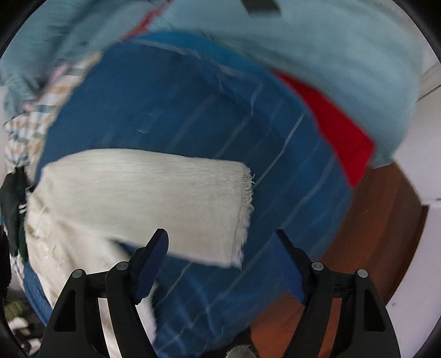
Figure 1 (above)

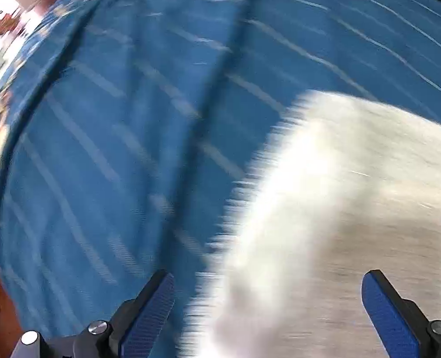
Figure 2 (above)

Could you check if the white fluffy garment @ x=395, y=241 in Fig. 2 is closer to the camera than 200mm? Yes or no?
yes
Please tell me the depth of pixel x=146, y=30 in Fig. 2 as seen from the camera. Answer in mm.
About 249mm from the camera.
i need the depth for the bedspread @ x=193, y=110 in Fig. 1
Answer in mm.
Depth: 192mm.
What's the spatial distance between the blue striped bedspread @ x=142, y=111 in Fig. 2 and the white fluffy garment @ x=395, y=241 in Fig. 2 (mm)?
Roughly 197mm.
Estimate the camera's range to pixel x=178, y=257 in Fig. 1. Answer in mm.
About 179mm.
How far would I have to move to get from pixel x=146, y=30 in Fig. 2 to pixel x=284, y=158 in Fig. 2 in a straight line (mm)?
Roughly 214mm in a straight line.
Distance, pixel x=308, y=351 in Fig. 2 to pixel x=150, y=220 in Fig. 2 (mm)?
Best guess: 124mm.
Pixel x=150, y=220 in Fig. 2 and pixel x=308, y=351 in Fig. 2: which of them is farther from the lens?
Pixel x=150, y=220 in Fig. 2 is further.
